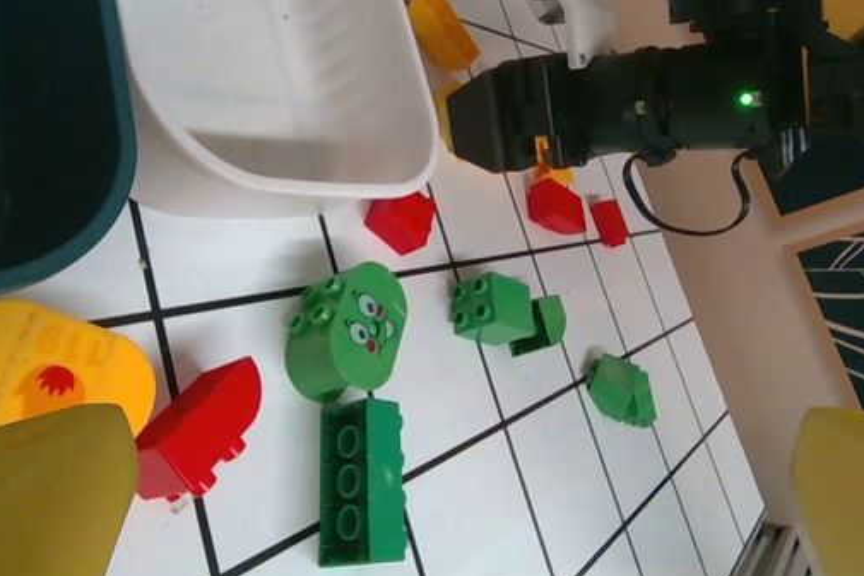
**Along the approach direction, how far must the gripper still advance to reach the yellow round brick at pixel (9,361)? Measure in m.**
0.08

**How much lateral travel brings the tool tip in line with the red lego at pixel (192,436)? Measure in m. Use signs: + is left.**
+0.09

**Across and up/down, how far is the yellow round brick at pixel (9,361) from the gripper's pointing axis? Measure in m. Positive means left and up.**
(+0.13, -0.06)

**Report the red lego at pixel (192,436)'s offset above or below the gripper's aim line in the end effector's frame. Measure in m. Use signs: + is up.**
-0.10

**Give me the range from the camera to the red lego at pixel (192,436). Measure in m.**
0.22

